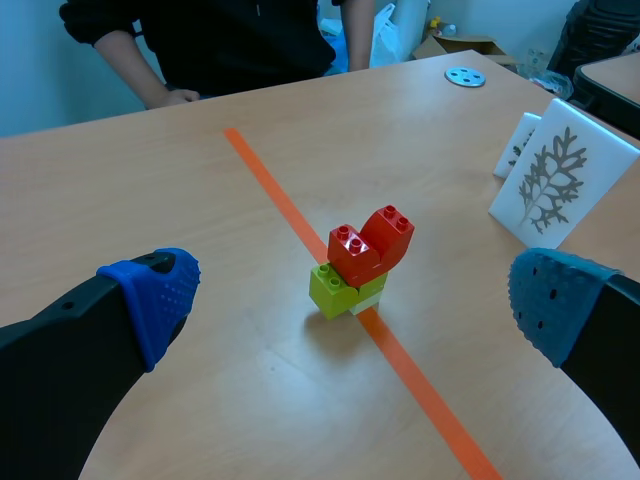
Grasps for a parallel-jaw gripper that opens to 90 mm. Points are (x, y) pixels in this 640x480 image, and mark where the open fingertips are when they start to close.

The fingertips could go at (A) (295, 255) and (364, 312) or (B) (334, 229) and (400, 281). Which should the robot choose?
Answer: B

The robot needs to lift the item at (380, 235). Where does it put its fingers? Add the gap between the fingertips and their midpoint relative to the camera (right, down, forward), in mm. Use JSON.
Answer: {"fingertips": [[335, 226], [390, 288]], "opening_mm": 77, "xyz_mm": [31, 7, 330]}

